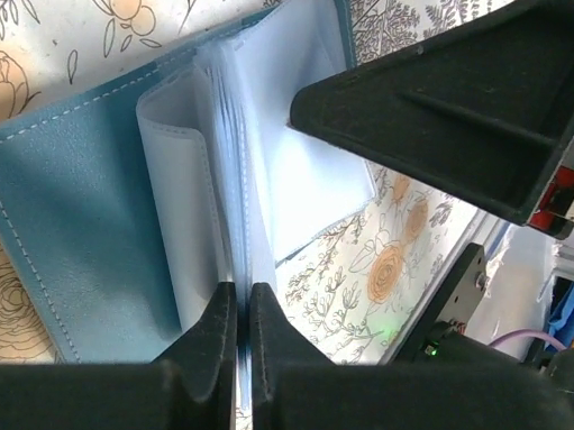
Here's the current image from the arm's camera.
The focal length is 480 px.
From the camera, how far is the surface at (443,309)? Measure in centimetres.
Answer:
about 36.7 cm
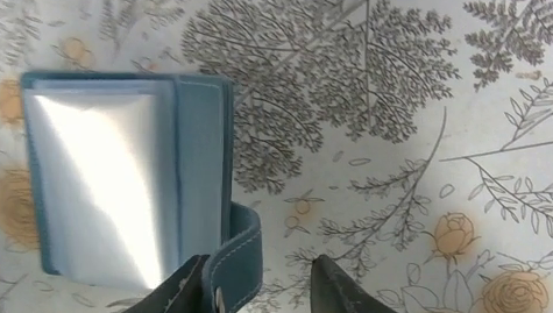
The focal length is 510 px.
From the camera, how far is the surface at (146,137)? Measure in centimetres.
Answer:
about 22.4 cm
